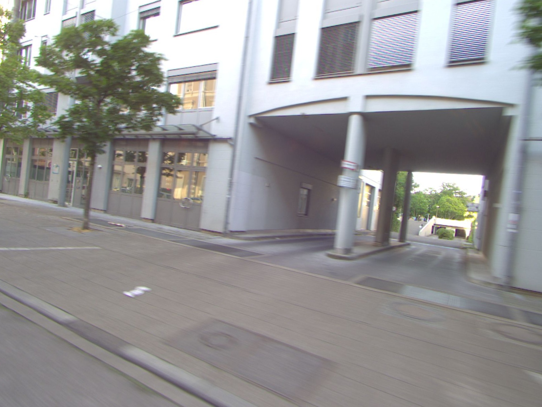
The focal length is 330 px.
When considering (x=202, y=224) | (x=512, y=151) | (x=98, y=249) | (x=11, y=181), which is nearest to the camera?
(x=98, y=249)

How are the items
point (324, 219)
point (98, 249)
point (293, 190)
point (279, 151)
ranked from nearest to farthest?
1. point (98, 249)
2. point (279, 151)
3. point (293, 190)
4. point (324, 219)

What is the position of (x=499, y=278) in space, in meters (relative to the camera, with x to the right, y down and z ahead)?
(5.46, 1.72, 8.04)

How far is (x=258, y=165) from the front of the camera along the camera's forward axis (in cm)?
1313

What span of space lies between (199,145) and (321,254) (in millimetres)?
6273

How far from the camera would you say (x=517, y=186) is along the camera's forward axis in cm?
788

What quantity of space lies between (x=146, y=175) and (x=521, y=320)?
13.2 metres

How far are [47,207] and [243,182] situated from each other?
1023 cm

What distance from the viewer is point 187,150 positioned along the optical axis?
1327 centimetres

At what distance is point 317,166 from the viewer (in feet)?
59.0

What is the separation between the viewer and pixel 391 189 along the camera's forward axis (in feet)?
50.0

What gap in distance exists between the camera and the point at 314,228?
1854 cm

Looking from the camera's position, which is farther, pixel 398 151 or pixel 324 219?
pixel 324 219

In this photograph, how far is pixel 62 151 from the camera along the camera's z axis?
17.7 m

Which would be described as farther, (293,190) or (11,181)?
(11,181)

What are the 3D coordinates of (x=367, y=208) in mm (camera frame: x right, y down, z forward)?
(9386, 430, 32603)

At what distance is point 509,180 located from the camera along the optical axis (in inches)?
318

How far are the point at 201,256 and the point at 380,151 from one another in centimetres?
1067

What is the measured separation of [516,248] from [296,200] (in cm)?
957

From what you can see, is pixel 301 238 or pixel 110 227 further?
pixel 301 238

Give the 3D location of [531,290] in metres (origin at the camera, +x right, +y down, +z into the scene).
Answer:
(5.97, 1.91, 7.73)

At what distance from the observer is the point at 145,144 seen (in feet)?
48.0

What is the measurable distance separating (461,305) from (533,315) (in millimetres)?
1209
